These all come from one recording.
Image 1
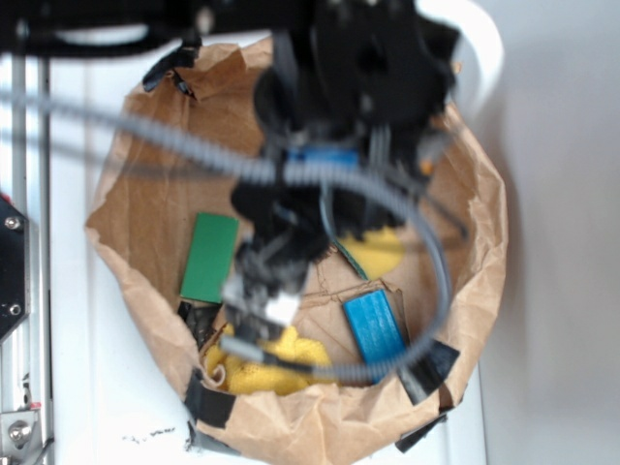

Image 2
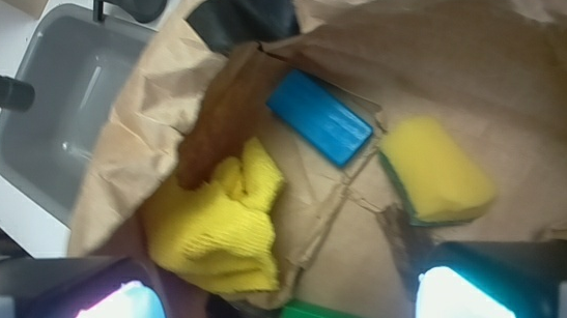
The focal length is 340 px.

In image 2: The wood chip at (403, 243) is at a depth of 18.2 cm.
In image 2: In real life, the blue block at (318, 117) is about 6.2 cm long.
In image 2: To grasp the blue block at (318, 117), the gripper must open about 3.0 cm.
